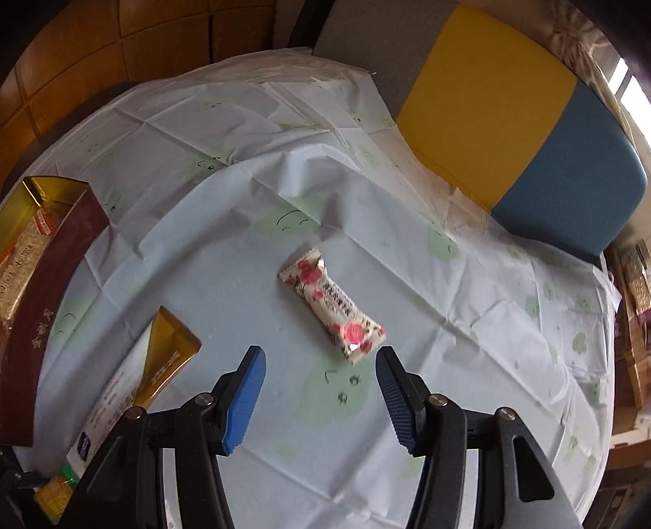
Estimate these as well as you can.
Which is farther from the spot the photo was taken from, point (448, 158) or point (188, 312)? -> Between point (448, 158) and point (188, 312), the more distant from the lens is point (448, 158).
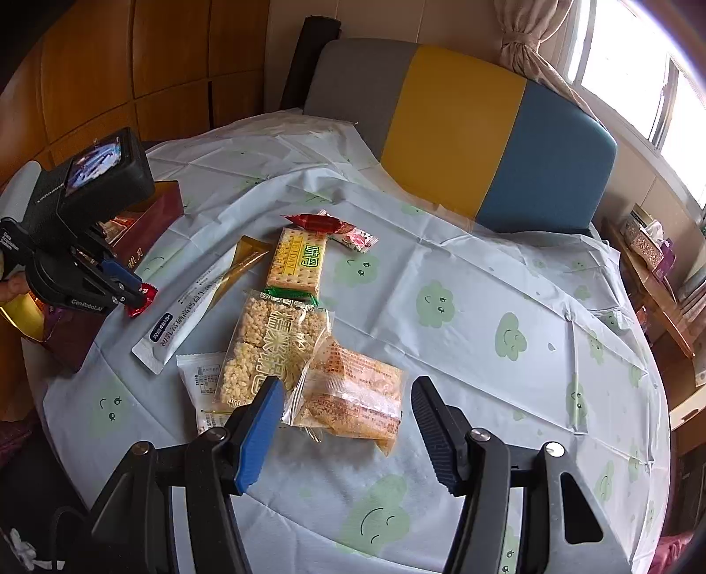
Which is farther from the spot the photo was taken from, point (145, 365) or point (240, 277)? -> Between point (145, 365) and point (240, 277), the more distant from the lens is point (240, 277).
